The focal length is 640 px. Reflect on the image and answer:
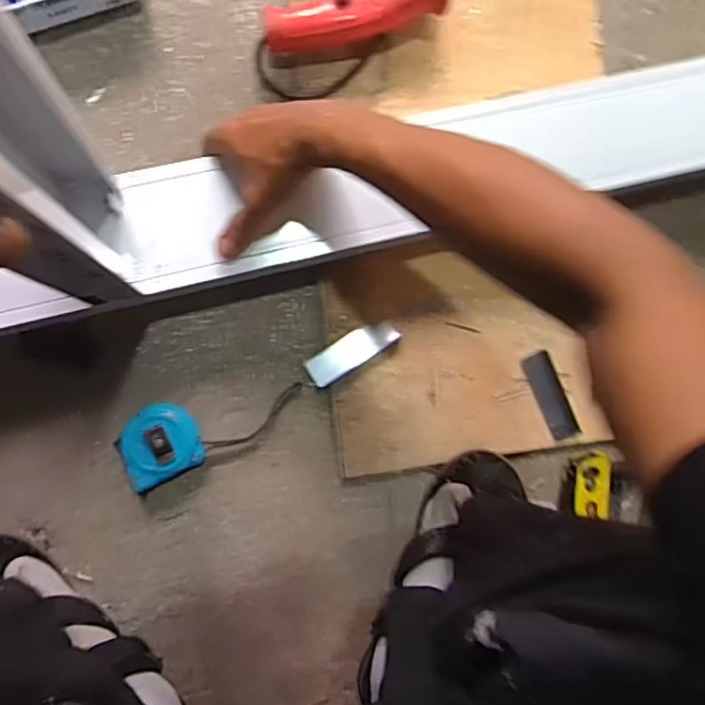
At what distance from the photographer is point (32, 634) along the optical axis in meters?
0.476

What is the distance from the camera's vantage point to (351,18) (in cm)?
57.9

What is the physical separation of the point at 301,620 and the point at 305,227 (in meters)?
0.374

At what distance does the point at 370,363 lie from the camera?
62.8 centimetres

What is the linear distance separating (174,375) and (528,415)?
353 mm

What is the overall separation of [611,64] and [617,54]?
0.011 m

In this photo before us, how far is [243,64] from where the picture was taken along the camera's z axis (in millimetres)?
611

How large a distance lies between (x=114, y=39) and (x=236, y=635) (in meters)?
0.571

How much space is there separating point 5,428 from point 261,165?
34.7 centimetres

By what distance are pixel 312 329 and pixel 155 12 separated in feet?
1.073

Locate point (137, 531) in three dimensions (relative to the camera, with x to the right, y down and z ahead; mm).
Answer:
(-200, 167, 600)

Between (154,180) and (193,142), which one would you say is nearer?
(154,180)

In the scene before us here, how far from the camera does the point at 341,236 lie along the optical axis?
1.843ft

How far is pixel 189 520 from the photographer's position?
608mm

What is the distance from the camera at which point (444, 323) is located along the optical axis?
632 millimetres

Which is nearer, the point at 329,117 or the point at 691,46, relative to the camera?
the point at 329,117

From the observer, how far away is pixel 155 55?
599mm

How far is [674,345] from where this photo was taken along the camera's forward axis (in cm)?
29.9

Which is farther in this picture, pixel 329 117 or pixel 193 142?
pixel 193 142

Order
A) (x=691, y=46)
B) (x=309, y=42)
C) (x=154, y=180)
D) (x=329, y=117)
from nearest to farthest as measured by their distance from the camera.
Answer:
(x=329, y=117) → (x=154, y=180) → (x=309, y=42) → (x=691, y=46)

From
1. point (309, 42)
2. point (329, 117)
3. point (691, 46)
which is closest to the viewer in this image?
point (329, 117)

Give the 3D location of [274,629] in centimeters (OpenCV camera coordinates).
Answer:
(-7.6, 26.8, 62.4)

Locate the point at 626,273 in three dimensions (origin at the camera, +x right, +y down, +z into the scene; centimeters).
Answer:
(13.9, -4.0, 32.8)
